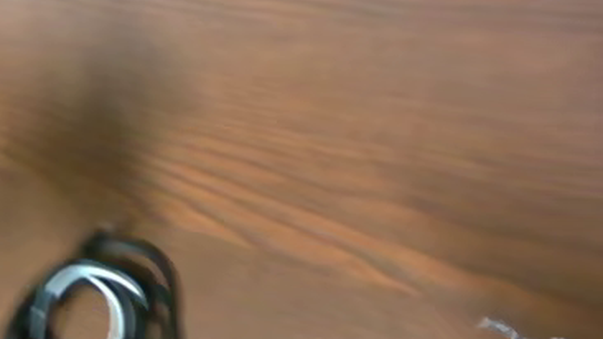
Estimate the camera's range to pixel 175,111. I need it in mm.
420 mm.

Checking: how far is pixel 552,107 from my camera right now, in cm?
34.1 cm.

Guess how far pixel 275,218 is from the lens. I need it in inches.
13.7 in.

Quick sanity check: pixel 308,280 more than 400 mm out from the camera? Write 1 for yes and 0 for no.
0

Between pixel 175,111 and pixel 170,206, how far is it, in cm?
8.7 cm.

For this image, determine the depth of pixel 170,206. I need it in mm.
373 mm.

